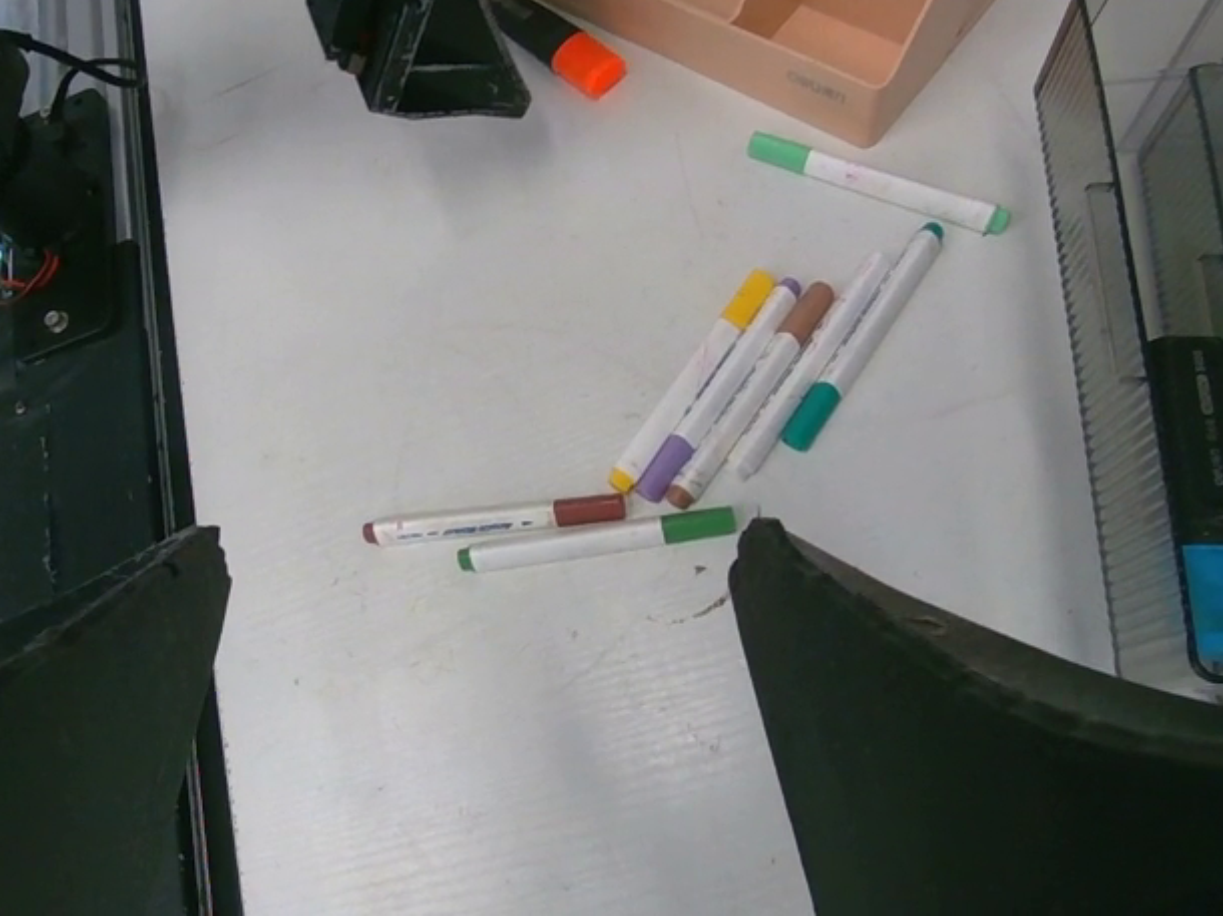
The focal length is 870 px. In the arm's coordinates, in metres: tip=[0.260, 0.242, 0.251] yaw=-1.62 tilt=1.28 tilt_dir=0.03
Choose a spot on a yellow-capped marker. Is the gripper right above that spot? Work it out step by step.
Yellow-capped marker: pixel (742, 309)
Going straight down, the gripper lands at: (634, 691)
Gap right in the picture ~ 0.062 m
Gap up in the picture ~ 0.166 m
Picture right, in the arm's axes = (cos(yaw), sin(yaw)) = (cos(-1.62), sin(-1.62)) = (-0.049, -0.999)
Picture up, in the arm's axes = (-sin(yaw), cos(yaw)) = (0.999, -0.049)
Move = gap right * picture right + gap up * picture up = 0.062 * (-0.049, -0.999) + 0.166 * (0.999, -0.049) = (0.163, -0.070) m
Goal = tip + move = (0.260, 0.242) + (0.163, -0.070) = (0.423, 0.172) m
Length of the move = sqrt(0.163**2 + (-0.070)**2) = 0.177 m
Lined up (within 0.02 m)? 0.177 >= 0.02, so no
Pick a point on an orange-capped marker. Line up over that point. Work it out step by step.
Orange-capped marker: pixel (588, 65)
Going straight down, the gripper lands at: (634, 691)
Gap right in the picture ~ -0.001 m
Gap up in the picture ~ 0.323 m
Picture right, in the arm's axes = (cos(yaw), sin(yaw)) = (cos(-1.62), sin(-1.62)) = (-0.049, -0.999)
Picture up, in the arm's axes = (-sin(yaw), cos(yaw)) = (0.999, -0.049)
Move = gap right * picture right + gap up * picture up = -0.001 * (-0.049, -0.999) + 0.323 * (0.999, -0.049) = (0.323, -0.015) m
Goal = tip + move = (0.260, 0.242) + (0.323, -0.015) = (0.583, 0.227) m
Length of the move = sqrt(0.323**2 + (-0.015)**2) = 0.323 m
Already lined up (within 0.02 m)? 0.323 >= 0.02, so no
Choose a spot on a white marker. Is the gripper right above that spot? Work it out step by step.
White marker: pixel (943, 205)
Going straight down, the gripper lands at: (634, 691)
Gap right in the picture ~ 0.155 m
Gap up in the picture ~ 0.207 m
Picture right, in the arm's axes = (cos(yaw), sin(yaw)) = (cos(-1.62), sin(-1.62)) = (-0.049, -0.999)
Picture up, in the arm's axes = (-sin(yaw), cos(yaw)) = (0.999, -0.049)
Move = gap right * picture right + gap up * picture up = 0.155 * (-0.049, -0.999) + 0.207 * (0.999, -0.049) = (0.199, -0.165) m
Goal = tip + move = (0.260, 0.242) + (0.199, -0.165) = (0.459, 0.077) m
Length of the move = sqrt(0.199**2 + (-0.165)**2) = 0.259 m
Lined up (within 0.02 m)? 0.259 >= 0.02, so no
